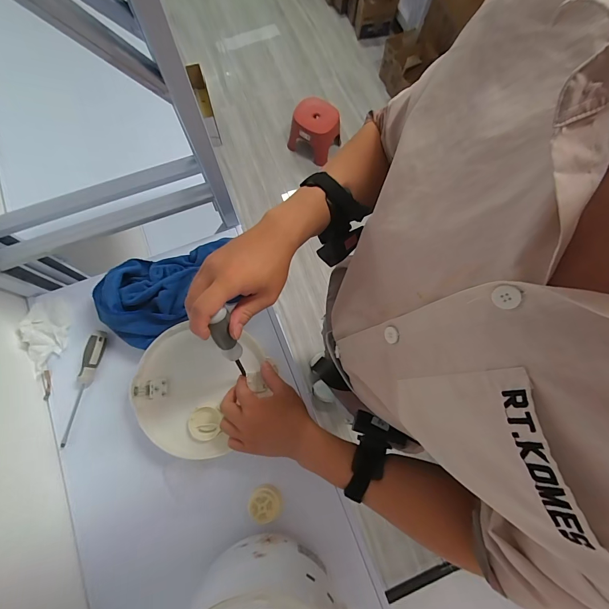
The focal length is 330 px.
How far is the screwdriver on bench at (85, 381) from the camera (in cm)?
53.5
